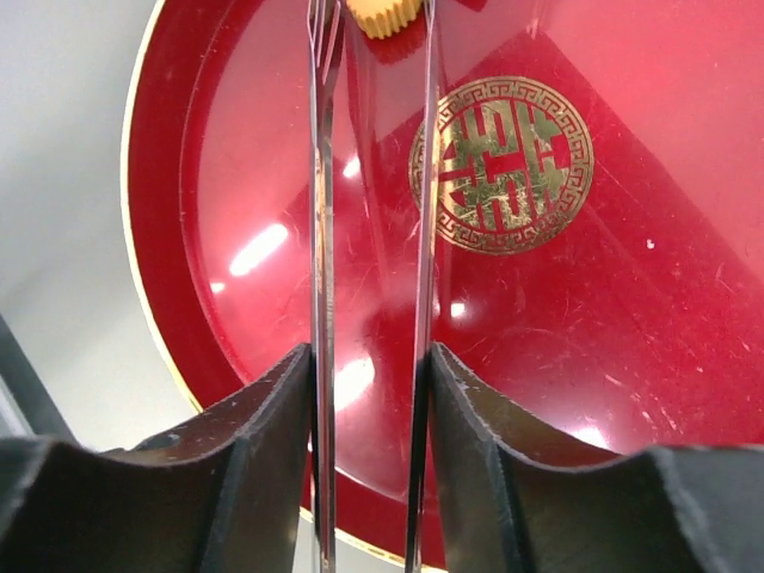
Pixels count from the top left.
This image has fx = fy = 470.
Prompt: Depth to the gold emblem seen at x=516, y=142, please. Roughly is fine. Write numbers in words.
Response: eighteen centimetres

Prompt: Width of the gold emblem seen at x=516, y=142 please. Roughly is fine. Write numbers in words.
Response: six centimetres

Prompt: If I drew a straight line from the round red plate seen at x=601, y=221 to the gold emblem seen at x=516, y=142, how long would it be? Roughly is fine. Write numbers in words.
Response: four centimetres

